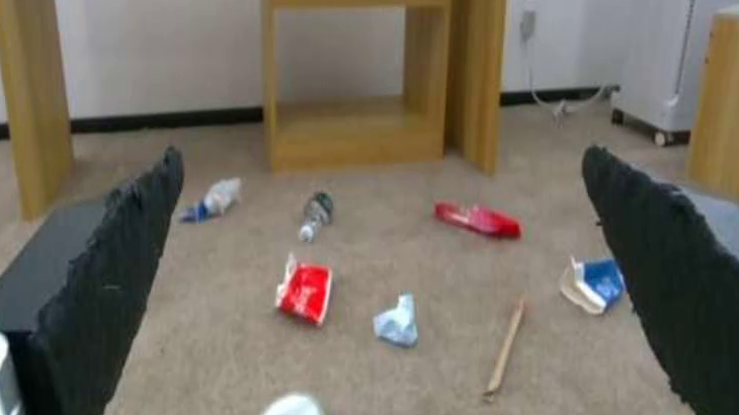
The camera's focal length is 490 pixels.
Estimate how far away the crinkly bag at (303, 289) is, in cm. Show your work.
Real span ~ 9.6 cm
Edge pixels: (282, 282), (329, 298)
Span in the image = sqrt((329 - 282)**2 + (298 - 282)**2) = 50 px
Distance from the camera = focal length * real span / span in the image = 490 * 9.6 / 50 = 94.1 cm
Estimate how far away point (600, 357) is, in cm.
88.0
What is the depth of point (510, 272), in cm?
110.3
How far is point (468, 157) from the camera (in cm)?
166.9
